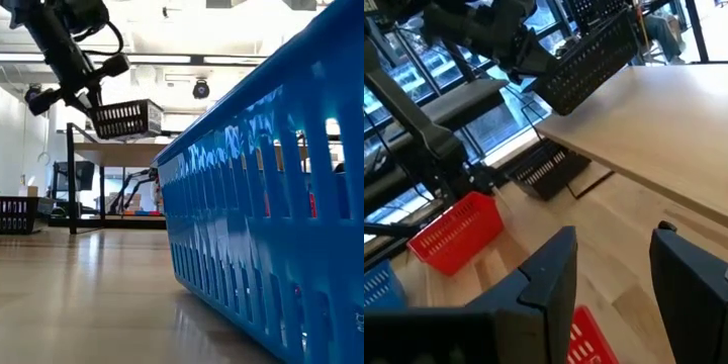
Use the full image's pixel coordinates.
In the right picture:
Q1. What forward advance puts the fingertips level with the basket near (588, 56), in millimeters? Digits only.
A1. 407

